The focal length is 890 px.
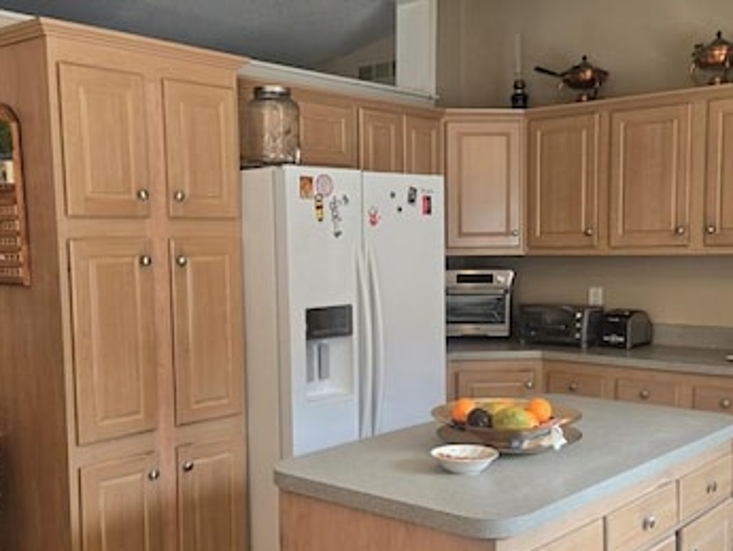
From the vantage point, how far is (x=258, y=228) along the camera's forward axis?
332 cm

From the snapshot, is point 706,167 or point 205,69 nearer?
point 205,69

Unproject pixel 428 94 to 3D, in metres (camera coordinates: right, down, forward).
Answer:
(0.34, -0.97, 4.92)

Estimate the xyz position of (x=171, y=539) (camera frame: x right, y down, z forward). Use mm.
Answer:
(-691, 934, 3126)

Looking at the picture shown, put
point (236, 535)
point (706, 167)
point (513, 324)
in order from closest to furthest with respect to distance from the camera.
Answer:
1. point (236, 535)
2. point (706, 167)
3. point (513, 324)

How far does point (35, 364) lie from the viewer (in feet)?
9.60

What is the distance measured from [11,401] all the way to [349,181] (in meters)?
1.45

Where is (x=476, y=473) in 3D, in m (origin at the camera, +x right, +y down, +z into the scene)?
(0.26, 0.47, 2.07)

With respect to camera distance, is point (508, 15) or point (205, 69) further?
point (508, 15)

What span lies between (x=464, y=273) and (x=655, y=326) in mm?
1056

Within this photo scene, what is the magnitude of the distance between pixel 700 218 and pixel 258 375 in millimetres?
2252

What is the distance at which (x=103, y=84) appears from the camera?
9.54 ft

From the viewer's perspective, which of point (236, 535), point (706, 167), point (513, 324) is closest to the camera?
point (236, 535)

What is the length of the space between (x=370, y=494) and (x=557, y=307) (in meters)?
2.94

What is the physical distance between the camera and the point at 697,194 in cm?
421

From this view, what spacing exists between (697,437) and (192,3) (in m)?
3.76

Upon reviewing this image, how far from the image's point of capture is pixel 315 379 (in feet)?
11.2

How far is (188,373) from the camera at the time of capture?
10.4 feet

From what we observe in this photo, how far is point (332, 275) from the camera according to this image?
3409mm

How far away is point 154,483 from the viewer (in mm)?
3073

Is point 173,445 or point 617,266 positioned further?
point 617,266

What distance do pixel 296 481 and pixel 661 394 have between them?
2505mm

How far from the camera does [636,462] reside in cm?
218
